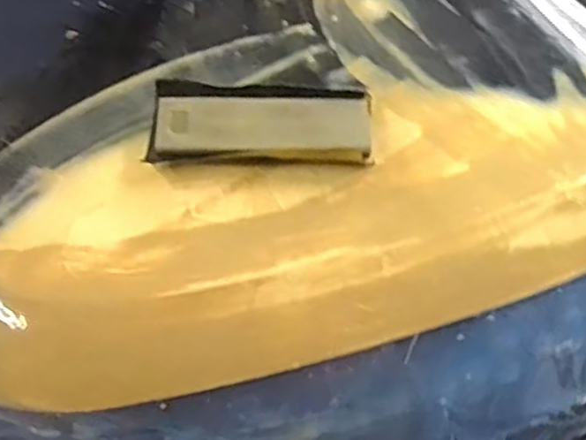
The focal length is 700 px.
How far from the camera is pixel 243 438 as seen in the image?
2.768ft

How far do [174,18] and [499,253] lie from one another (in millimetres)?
509

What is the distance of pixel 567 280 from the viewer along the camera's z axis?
2.747ft

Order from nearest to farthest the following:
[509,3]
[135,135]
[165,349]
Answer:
[165,349]
[135,135]
[509,3]

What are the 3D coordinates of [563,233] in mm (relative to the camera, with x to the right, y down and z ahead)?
(311, 16, 801)

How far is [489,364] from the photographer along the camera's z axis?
880mm

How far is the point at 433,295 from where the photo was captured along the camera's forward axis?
0.76 m

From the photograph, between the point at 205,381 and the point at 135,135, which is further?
the point at 135,135

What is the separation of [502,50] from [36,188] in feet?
1.95

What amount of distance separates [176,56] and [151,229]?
252 millimetres

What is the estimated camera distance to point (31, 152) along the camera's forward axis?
81.9 centimetres

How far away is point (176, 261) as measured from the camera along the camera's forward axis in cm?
74.3

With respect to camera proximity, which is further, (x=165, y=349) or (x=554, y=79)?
(x=554, y=79)

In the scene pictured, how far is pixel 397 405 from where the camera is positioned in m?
0.87

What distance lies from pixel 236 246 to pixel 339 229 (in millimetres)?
112

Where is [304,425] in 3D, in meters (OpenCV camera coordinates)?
(0.014, 0.248, 0.849)

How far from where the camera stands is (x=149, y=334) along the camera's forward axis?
28.73 inches

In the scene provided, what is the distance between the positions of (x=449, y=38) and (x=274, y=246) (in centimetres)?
37.5

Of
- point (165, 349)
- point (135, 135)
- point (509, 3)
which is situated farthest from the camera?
point (509, 3)

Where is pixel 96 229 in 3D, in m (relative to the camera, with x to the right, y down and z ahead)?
(-0.209, 0.010, 0.751)

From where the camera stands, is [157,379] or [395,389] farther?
[395,389]

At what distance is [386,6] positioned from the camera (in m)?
0.93

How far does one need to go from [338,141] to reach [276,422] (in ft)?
1.12
